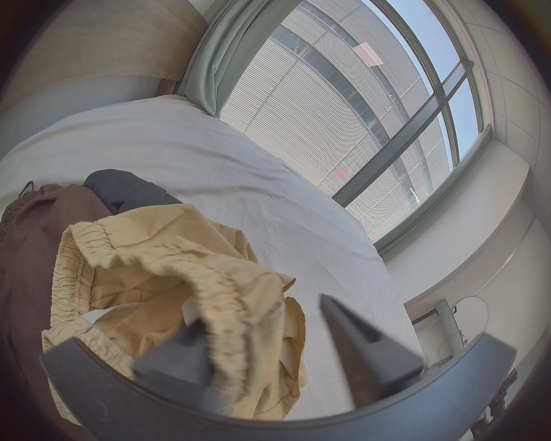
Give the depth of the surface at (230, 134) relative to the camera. 685 millimeters
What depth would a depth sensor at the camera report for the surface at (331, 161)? 1200 millimeters
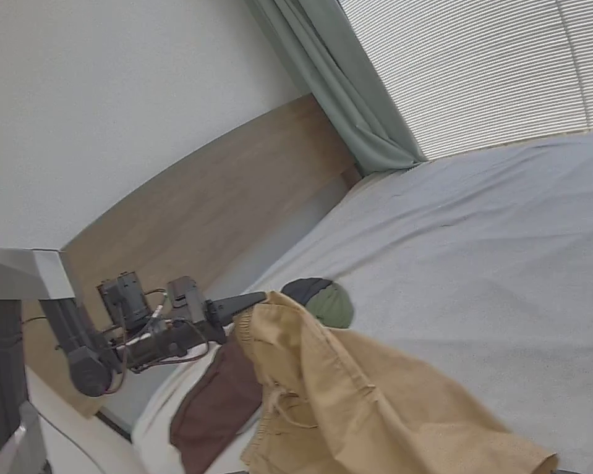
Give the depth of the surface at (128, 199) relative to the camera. 1035 millimeters
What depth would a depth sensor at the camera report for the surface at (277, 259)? 1303 millimeters
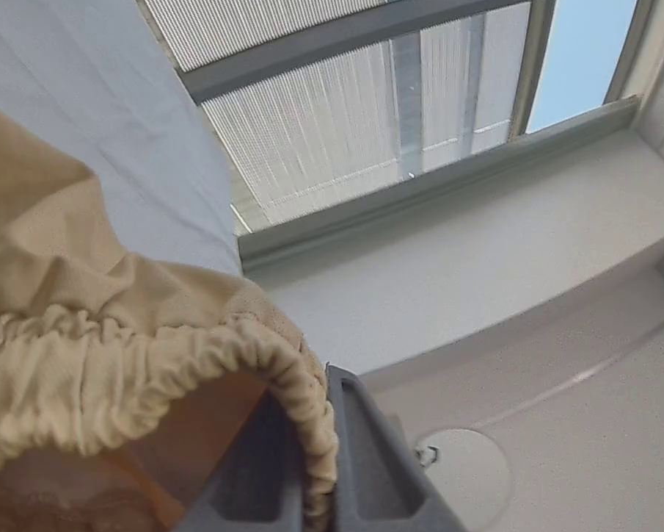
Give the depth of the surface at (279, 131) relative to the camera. 1590 millimeters
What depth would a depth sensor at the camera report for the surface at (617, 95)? 2079 millimeters
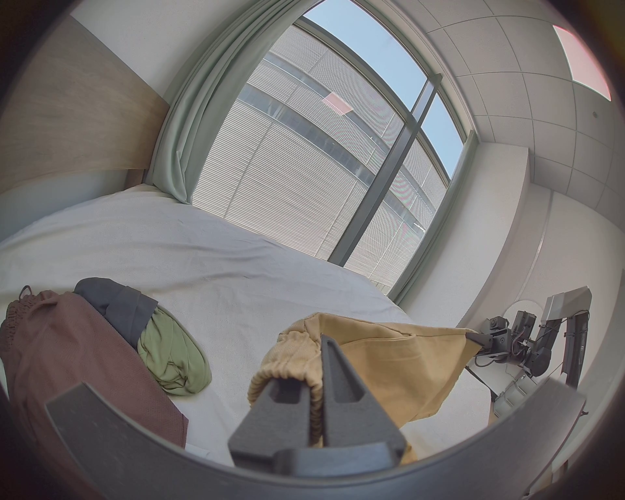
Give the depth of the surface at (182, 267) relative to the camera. 391 millimeters
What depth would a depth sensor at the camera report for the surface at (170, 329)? 208 millimeters
